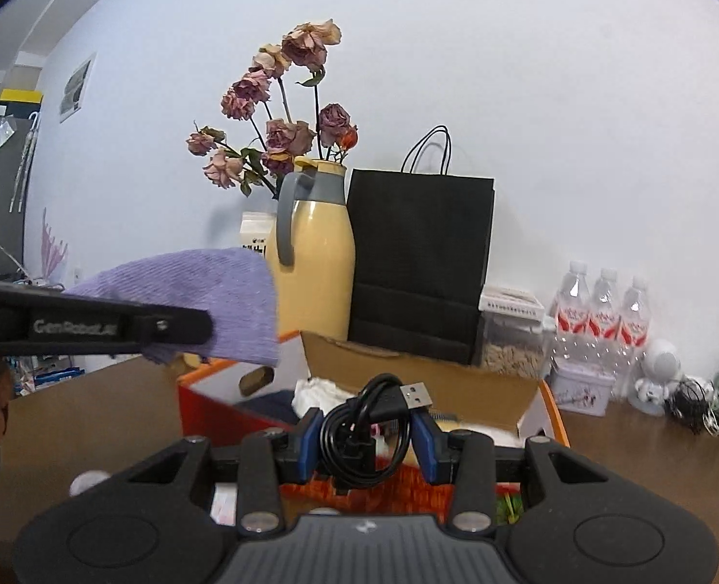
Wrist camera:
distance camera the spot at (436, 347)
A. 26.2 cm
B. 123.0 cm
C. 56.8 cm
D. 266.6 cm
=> C
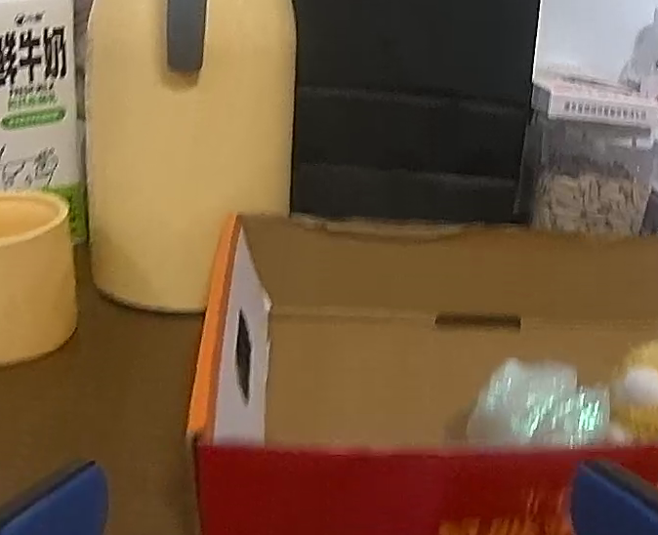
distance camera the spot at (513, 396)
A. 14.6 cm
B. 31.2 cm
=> B
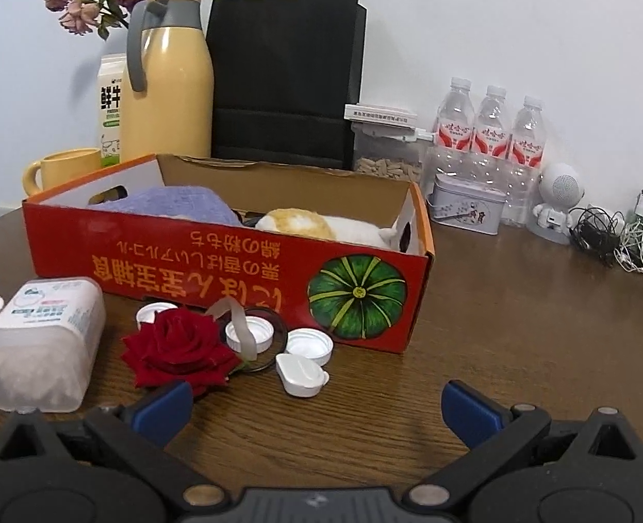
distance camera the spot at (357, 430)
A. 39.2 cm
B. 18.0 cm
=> B
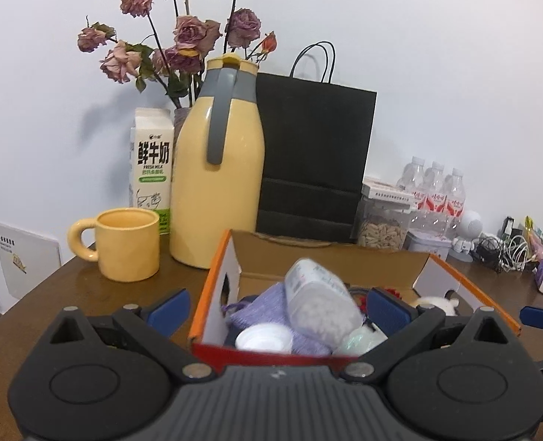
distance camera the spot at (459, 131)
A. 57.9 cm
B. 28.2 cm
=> A
